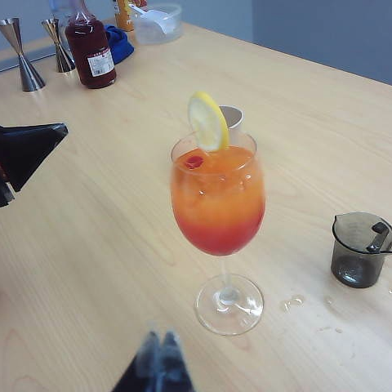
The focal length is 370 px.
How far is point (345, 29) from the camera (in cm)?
174.7
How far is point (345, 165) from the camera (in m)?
0.564
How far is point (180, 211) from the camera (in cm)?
28.6
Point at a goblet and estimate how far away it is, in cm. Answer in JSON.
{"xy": [217, 205], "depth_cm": 26.7}
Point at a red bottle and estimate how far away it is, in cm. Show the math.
Pixel: (90, 49)
Edges: (71, 50), (107, 38)
Size in pixels = √((107 - 71)² + (50 - 38)²) = 38 px
Real size ≈ 8.6 cm
Depth = focal length · real size / size in pixels = 370 · 8.6 / 38 = 83.7 cm
